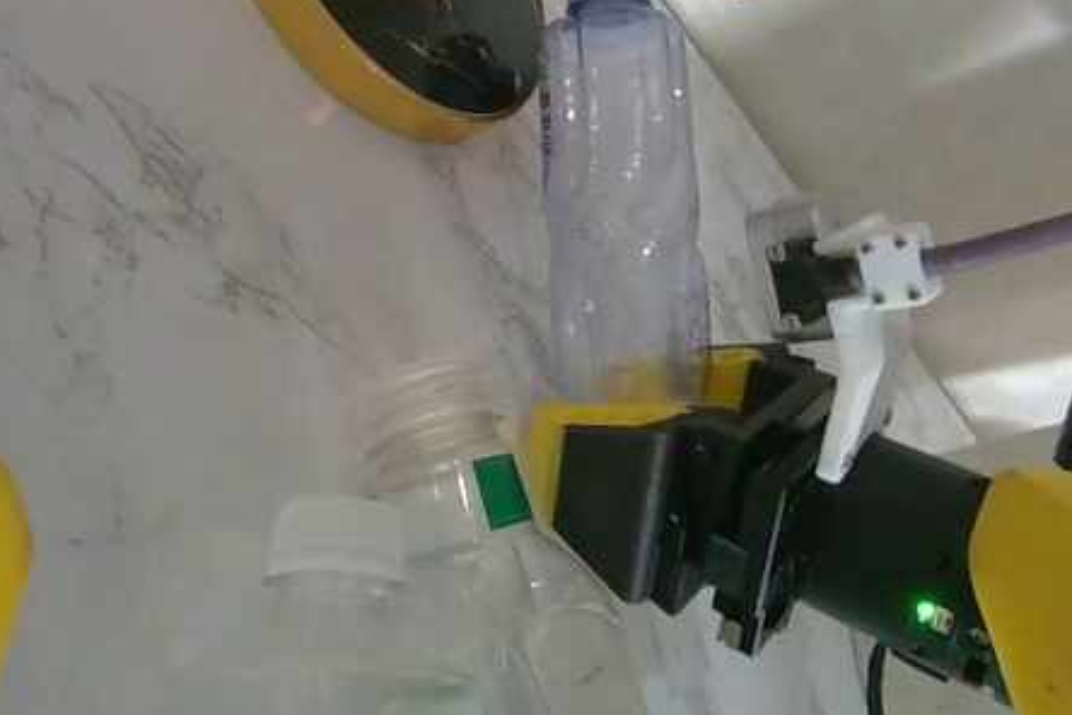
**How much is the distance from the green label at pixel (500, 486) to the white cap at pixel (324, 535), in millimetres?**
roughly 57 millimetres

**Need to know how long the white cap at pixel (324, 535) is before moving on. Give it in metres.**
roughly 0.029 metres

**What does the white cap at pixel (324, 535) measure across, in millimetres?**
roughly 16 millimetres

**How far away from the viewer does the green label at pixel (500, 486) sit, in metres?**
roughly 0.252 metres

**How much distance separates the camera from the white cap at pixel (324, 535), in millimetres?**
roughly 212 millimetres

